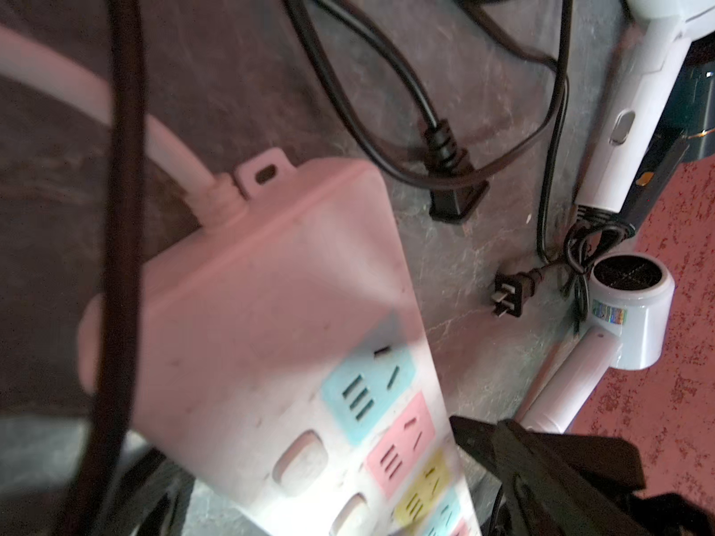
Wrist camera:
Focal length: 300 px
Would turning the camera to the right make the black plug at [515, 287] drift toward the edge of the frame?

no

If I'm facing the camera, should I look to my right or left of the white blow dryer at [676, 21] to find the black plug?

right

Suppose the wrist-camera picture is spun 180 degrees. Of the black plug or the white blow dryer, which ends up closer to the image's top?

the black plug

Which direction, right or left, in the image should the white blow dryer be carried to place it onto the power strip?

left

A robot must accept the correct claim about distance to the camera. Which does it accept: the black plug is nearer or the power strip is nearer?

the power strip is nearer

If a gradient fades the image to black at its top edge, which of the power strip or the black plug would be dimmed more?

the black plug

